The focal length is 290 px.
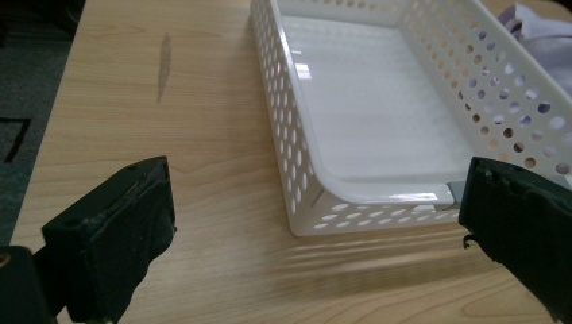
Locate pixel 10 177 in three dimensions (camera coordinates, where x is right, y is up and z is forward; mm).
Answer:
(-787, -43, 829)

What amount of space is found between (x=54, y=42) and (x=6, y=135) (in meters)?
0.461

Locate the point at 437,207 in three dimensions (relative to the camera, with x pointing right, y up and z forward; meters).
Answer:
(0.070, -0.021, 0.135)

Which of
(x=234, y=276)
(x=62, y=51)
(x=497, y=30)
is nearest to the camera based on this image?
(x=234, y=276)

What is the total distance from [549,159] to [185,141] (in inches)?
10.72

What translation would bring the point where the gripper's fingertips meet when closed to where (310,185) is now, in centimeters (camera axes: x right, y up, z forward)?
(0.3, -0.4, 3.1)

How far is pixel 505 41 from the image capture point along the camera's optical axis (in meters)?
0.250

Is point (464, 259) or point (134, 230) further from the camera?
point (464, 259)

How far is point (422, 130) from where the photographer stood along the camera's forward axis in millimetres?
279

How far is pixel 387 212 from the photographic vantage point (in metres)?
0.172

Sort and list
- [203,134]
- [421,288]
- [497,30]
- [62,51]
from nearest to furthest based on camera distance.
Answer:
[421,288] → [203,134] → [497,30] → [62,51]

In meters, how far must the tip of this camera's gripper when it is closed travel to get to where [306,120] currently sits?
0.042

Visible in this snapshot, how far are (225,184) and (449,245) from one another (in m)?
0.171

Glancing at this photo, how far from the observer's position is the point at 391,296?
0.610ft

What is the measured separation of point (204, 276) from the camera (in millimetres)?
169

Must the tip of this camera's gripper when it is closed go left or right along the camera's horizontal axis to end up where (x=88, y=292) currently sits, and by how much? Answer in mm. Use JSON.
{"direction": "left", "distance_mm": 49}

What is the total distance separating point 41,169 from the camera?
18.3cm

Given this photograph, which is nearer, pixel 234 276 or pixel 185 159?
pixel 234 276

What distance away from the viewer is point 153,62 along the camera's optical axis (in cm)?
25.5

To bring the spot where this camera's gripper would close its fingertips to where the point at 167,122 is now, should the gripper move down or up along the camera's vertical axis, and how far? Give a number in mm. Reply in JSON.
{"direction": "up", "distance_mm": 38}

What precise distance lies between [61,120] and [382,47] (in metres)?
0.325

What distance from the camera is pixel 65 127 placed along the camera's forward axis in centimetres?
20.3

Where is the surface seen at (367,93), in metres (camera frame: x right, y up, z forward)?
(0.081, 0.068, 0.291)

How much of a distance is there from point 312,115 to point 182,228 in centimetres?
14.2

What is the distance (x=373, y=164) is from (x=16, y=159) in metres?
1.066

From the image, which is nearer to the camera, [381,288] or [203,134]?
[381,288]

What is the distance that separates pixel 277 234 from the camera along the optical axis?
7.60 inches
